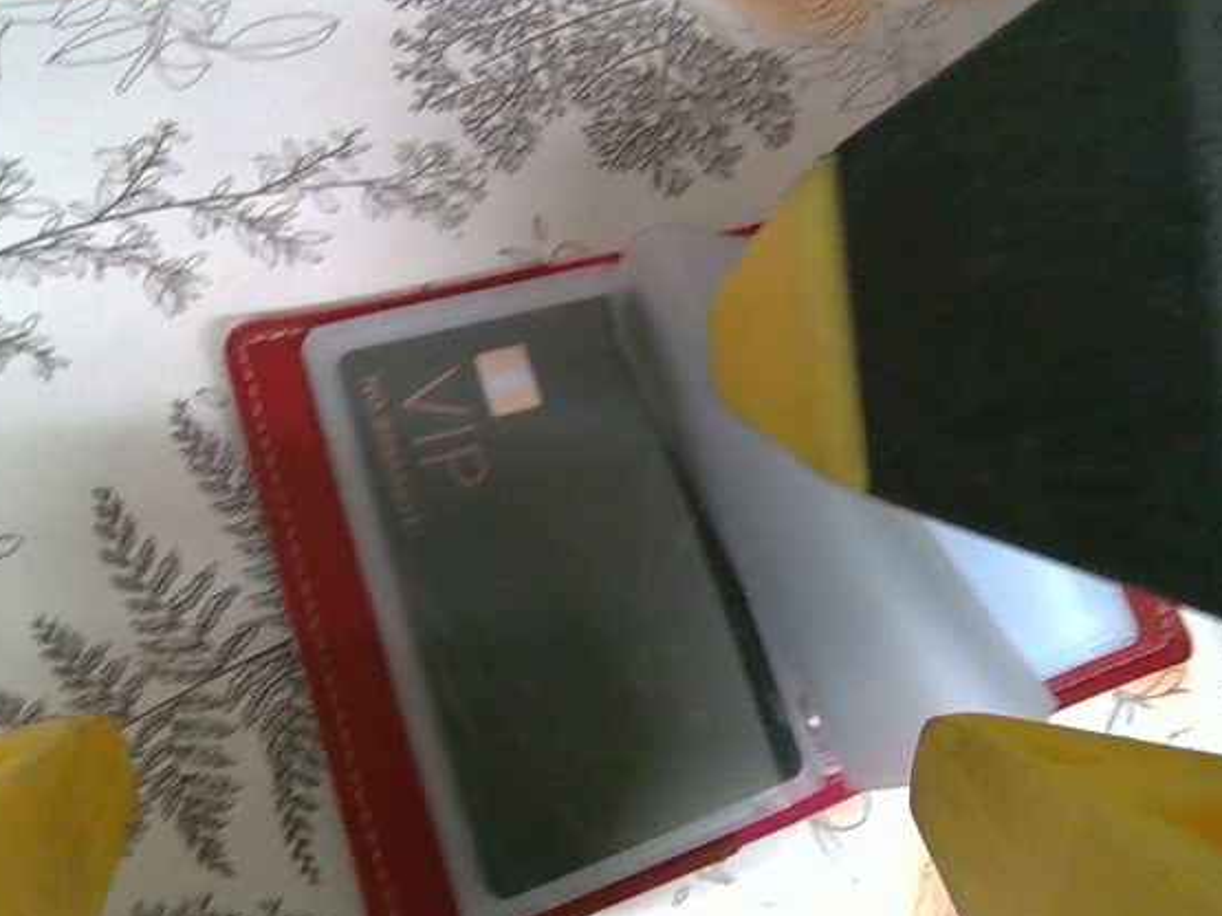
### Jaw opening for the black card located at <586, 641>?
0.051 meters.

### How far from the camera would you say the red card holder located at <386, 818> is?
0.128 meters.

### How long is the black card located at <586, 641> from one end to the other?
0.086 meters.

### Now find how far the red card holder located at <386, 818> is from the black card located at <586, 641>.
0.040 meters.

